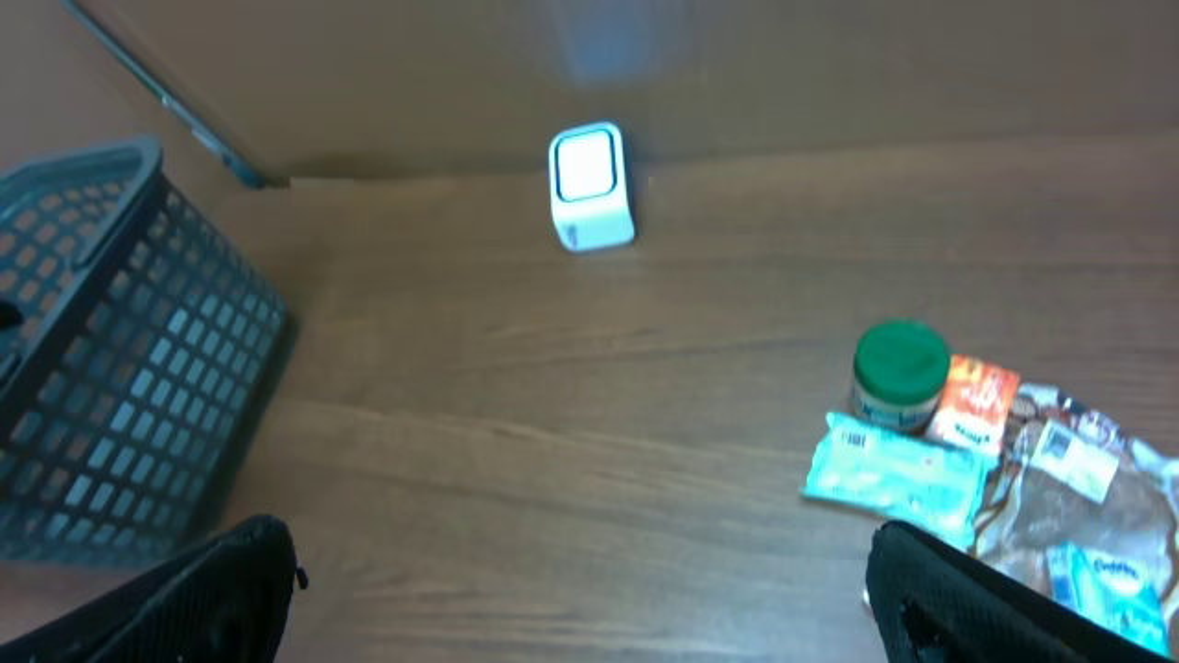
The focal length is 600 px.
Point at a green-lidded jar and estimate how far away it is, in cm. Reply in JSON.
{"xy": [903, 350], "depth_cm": 45.2}
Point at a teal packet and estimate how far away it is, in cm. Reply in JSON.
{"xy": [894, 476], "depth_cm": 46.6}
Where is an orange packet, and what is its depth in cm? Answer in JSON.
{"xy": [968, 422], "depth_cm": 46.4}
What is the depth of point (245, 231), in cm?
99.7
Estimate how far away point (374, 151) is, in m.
0.914
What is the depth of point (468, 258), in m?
0.782
